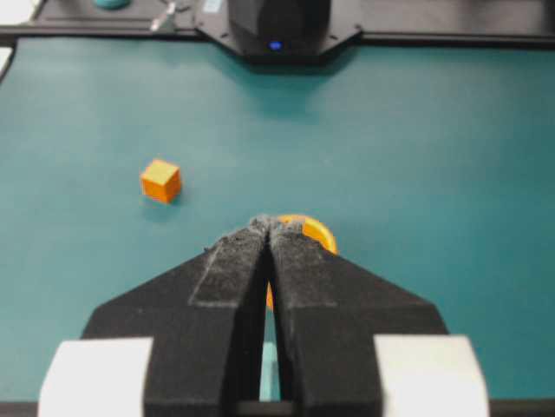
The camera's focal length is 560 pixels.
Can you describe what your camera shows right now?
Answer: A dark gripper with white parts at its sides reaches over a teal surface, with a small orange cube to the left, a round yellow-orange object partly hidden behind the gripper, and dark equipment along the far edge.
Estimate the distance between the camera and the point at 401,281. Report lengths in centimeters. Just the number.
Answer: 46.0
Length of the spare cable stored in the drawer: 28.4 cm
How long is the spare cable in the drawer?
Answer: The spare cable in the drawer is 28.4 cm long.
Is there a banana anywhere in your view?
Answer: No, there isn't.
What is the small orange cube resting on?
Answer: The teal surface.
